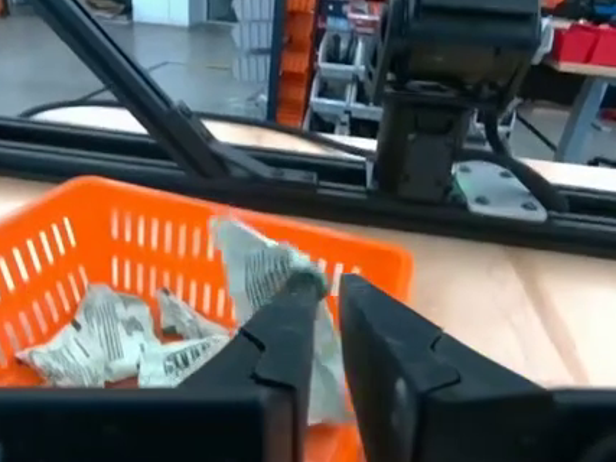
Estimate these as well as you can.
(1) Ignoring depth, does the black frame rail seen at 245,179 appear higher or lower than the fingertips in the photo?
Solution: Higher
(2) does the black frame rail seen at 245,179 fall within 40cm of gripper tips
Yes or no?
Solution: Yes
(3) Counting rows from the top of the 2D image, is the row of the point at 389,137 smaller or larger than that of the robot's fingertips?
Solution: Smaller
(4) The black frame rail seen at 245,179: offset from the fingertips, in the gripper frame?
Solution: Left: 3.3cm, then down: 3.2cm, then forward: 20.3cm
